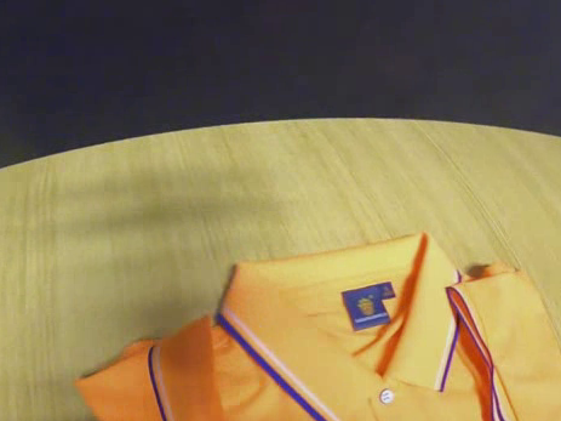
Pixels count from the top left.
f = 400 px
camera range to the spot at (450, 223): 0.33 m
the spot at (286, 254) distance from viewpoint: 0.27 m
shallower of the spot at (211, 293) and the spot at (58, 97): the spot at (211, 293)
